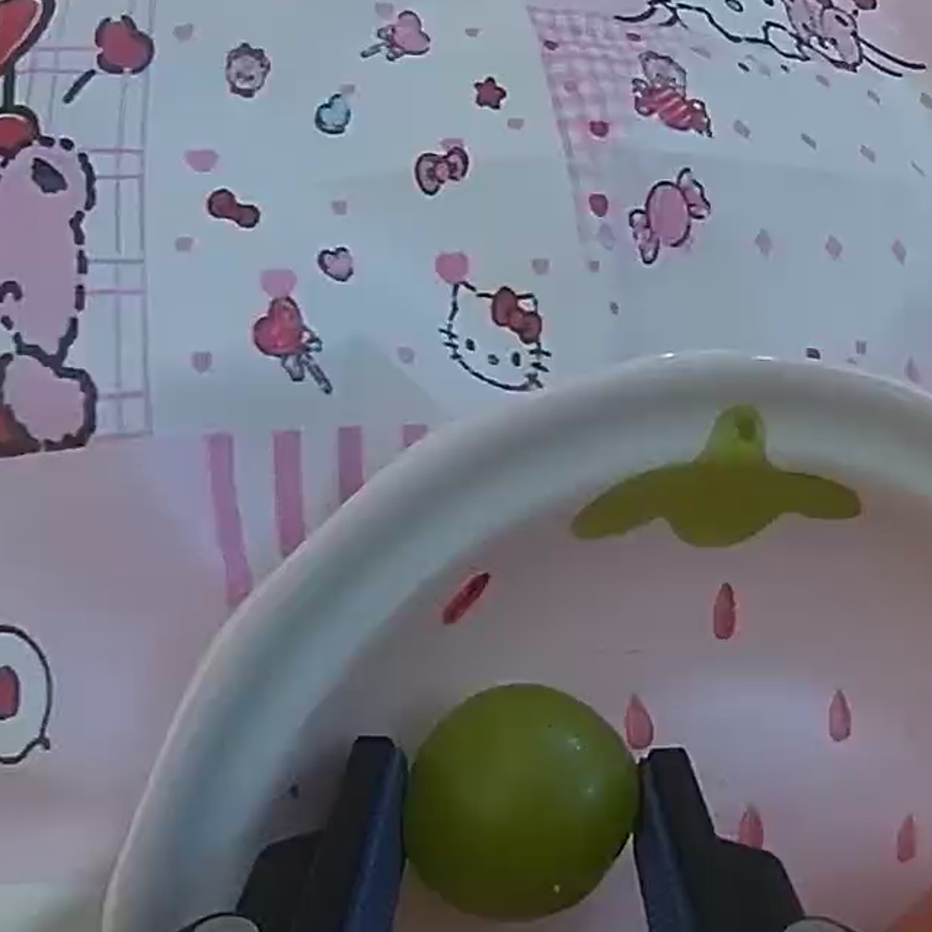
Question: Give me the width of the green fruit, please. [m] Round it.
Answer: The green fruit measures 0.03 m across.

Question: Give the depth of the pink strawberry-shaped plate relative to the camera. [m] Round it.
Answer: The z-distance from the camera to the pink strawberry-shaped plate is 0.15 m.

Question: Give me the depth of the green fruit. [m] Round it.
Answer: The distance from the camera to the green fruit is 0.11 m.

